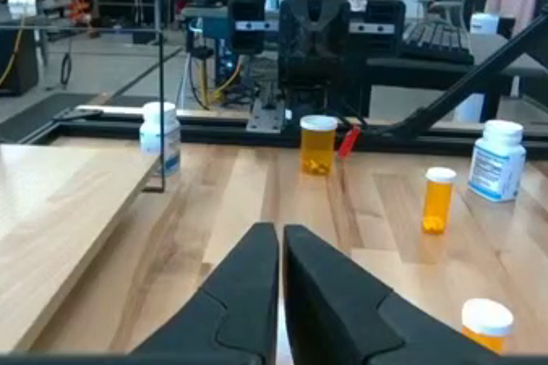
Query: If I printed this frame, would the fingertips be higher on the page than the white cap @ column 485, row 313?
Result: Yes.
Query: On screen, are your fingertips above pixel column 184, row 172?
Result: No.
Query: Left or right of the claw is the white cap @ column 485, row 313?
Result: Right.
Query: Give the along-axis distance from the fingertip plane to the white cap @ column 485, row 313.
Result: 17.5 cm.
